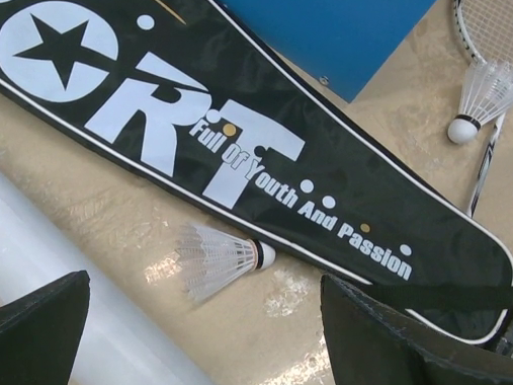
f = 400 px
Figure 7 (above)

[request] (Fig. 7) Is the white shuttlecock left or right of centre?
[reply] Right
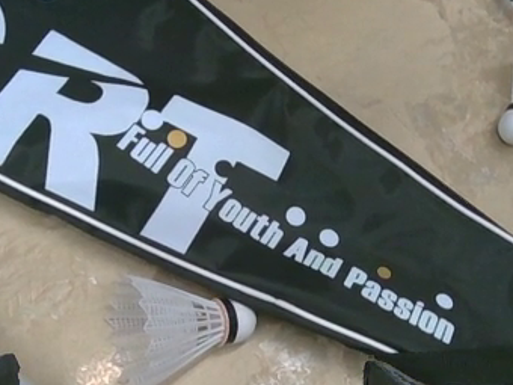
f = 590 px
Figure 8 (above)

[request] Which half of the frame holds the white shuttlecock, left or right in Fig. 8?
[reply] Left
